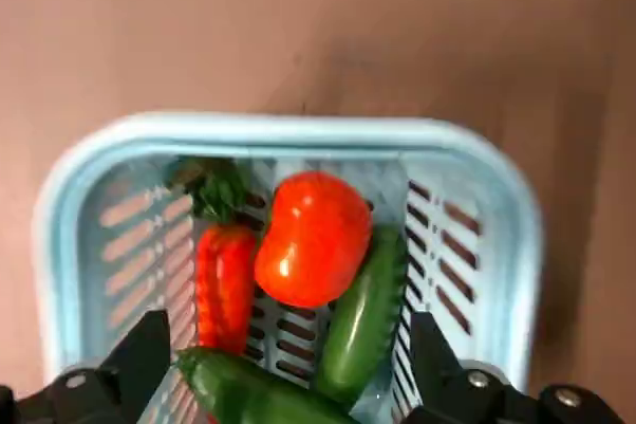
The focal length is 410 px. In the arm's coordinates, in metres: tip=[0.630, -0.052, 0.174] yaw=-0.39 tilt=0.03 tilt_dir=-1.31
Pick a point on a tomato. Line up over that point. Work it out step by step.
Tomato: at (315, 244)
Where the gripper would land: (298, 249)
Offset right in the picture ≈ 0.010 m
Offset up in the picture ≈ 0.002 m
Picture right, in the arm's axes = (cos(yaw), sin(yaw)) = (cos(-0.39), sin(-0.39)) = (0.925, -0.380)
Picture up, in the arm's axes = (-sin(yaw), cos(yaw)) = (0.380, 0.925)
Move = offset right * picture right + offset up * picture up = 0.010 * (0.925, -0.380) + 0.002 * (0.380, 0.925) = (0.010, -0.002) m
New position = tip + move = (0.630, -0.052) + (0.010, -0.002) = (0.640, -0.054) m
Distance to move = sqrt(0.010^2 + (-0.002)^2) = 0.010 m
Lined up to begin with (within 0.02 m)? 0.010 < 0.02, so yes
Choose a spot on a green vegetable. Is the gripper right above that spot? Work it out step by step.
Green vegetable: at (369, 308)
Where the gripper would land: (298, 249)
Offset right in the picture ≈ 0.047 m
Offset up in the picture ≈ -0.056 m
Picture right, in the arm's axes = (cos(yaw), sin(yaw)) = (cos(-0.39), sin(-0.39)) = (0.925, -0.380)
Picture up, in the arm's axes = (-sin(yaw), cos(yaw)) = (0.380, 0.925)
Move = offset right * picture right + offset up * picture up = 0.047 * (0.925, -0.380) + (-0.056) * (0.380, 0.925) = (0.022, -0.070) m
New position = tip + move = (0.630, -0.052) + (0.022, -0.070) = (0.652, -0.122) m
Distance to move = sqrt(0.022^2 + (-0.070)^2) = 0.073 m
Lined up (within 0.02 m)? 0.073 >= 0.02, so no
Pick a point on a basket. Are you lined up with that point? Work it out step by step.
Basket: at (117, 234)
Where the gripper would land: (298, 249)
Offset right in the picture ≈ -0.084 m
Offset up in the picture ≈ 0.021 m
Picture right, in the arm's axes = (cos(yaw), sin(yaw)) = (cos(-0.39), sin(-0.39)) = (0.925, -0.380)
Picture up, in the arm's axes = (-sin(yaw), cos(yaw)) = (0.380, 0.925)
Move = offset right * picture right + offset up * picture up = -0.084 * (0.925, -0.380) + 0.021 * (0.380, 0.925) = (-0.070, 0.051) m
New position = tip + move = (0.630, -0.052) + (-0.070, 0.051) = (0.560, -0.001) m
Distance to move = sqrt((-0.070)^2 + 0.051^2) = 0.087 m
Lined up (within 0.02 m)? 0.087 >= 0.02, so no
